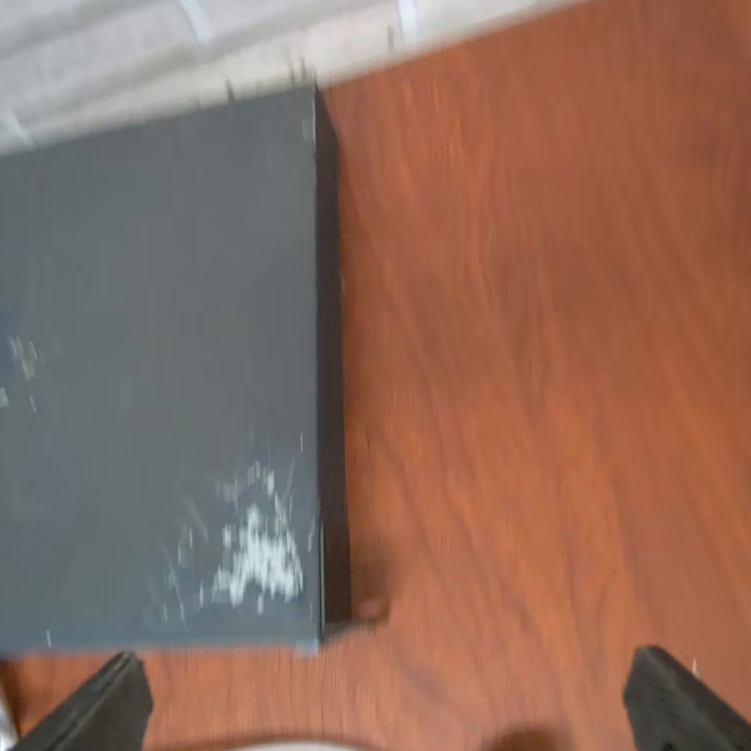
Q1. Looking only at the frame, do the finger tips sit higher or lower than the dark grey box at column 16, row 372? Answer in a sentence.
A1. In the frame, the finger tips appear lower than the dark grey box at column 16, row 372.

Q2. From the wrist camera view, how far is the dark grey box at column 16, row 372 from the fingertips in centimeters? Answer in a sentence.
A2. Distance from the claw tips to the dark grey box is estimated at 28.8 cm.

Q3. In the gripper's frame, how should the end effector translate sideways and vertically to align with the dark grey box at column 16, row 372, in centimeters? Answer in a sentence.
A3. The in-plane displacement from the gripper axis to the dark grey box at column 16, row 372 amounts to 21.1 cm left and 2.8 cm down.

